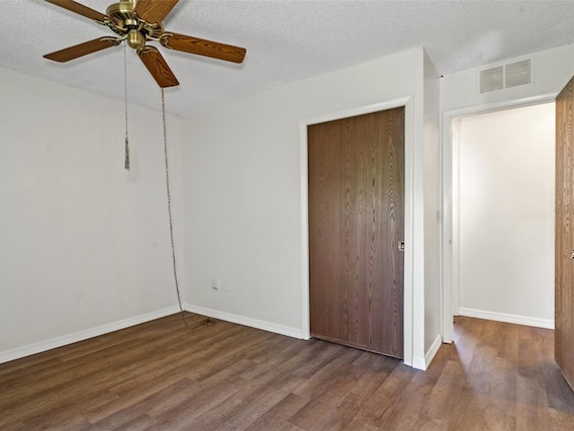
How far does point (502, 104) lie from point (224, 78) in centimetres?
240

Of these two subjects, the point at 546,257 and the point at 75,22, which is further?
the point at 546,257

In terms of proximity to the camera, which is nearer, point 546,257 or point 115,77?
point 115,77

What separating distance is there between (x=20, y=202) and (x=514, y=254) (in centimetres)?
492

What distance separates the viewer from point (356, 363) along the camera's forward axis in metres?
2.70

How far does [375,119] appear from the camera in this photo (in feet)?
9.25

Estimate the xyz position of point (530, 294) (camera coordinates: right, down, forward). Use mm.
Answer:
(2564, 839, 3595)

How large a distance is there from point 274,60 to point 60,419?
2.92 metres

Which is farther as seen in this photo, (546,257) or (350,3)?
(546,257)

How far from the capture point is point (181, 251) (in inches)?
167

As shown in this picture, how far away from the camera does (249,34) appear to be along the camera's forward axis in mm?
2334

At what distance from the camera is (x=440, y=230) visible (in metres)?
3.11

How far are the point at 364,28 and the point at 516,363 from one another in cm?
280

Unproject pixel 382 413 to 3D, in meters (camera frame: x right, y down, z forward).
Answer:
(0.58, 1.21, 2.04)

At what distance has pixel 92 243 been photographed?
3.34 meters

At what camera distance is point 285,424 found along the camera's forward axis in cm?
194

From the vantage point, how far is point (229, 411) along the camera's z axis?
206 centimetres

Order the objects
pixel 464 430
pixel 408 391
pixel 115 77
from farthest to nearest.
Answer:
1. pixel 115 77
2. pixel 408 391
3. pixel 464 430

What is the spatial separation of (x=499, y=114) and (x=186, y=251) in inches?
157

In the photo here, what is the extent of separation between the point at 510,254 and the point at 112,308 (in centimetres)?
435

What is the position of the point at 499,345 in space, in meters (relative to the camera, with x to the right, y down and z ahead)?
(1.92, 1.17, 3.07)

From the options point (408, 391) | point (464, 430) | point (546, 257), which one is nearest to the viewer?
point (464, 430)

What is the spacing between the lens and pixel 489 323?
369 cm
